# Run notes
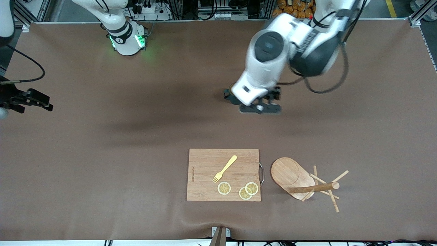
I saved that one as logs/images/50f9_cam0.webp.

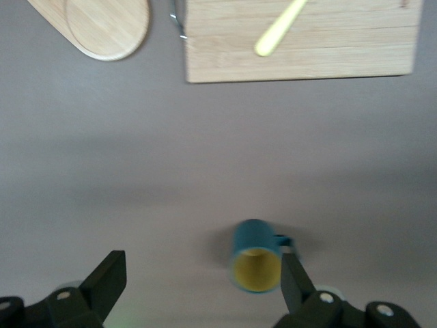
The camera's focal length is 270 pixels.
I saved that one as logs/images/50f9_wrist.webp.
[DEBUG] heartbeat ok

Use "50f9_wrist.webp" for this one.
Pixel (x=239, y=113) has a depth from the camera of 42.9 centimetres.
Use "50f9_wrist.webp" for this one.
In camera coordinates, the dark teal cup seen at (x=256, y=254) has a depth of 48.1 centimetres.
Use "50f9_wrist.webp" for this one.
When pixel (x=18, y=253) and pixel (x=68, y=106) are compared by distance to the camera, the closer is pixel (x=68, y=106).
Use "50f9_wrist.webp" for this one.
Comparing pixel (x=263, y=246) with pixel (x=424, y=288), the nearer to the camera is pixel (x=263, y=246).
